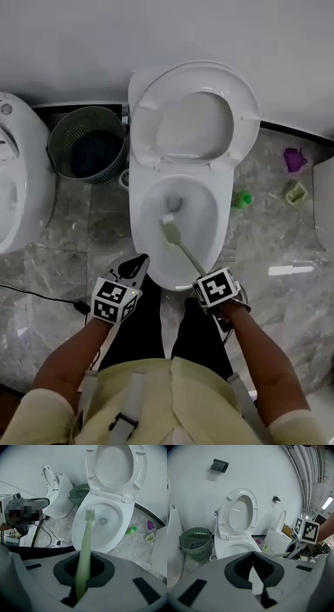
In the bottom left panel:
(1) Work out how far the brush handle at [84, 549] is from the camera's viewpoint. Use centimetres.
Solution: 9.0 cm.
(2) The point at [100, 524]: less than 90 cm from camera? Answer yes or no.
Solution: Yes.
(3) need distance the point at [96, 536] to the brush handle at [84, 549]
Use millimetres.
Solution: 368 mm.
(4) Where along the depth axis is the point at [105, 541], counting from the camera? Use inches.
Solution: 11.0 in.
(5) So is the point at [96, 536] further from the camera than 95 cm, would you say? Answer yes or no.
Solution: No.
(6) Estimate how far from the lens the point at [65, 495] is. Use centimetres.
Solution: 59.6 cm.
